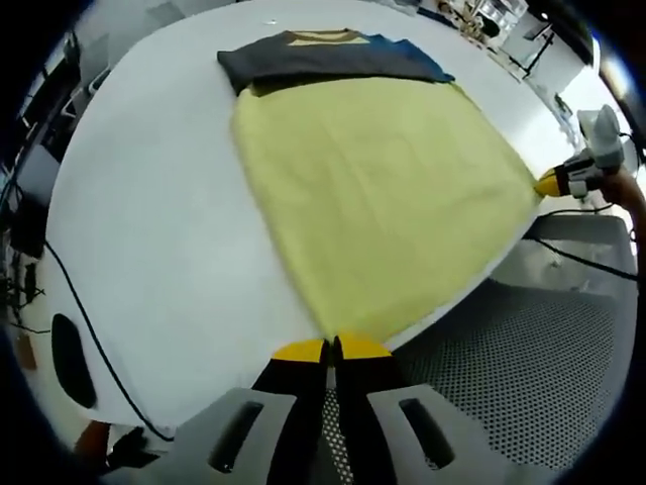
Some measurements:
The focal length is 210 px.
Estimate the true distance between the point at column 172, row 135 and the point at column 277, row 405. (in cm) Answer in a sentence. I'd say 22.9 cm.
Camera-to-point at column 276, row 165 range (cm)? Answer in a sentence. The point at column 276, row 165 sits about 15.1 cm away.
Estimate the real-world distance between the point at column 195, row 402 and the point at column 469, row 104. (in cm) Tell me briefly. Straight line: 48.7 cm.
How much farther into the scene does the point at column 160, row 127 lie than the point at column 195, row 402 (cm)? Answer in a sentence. The point at column 160, row 127 sits 5.4 cm further back.
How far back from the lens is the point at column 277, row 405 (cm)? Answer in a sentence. It's about 5.1 cm away.
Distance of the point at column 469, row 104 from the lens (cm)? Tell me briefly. Close to 23.5 cm.
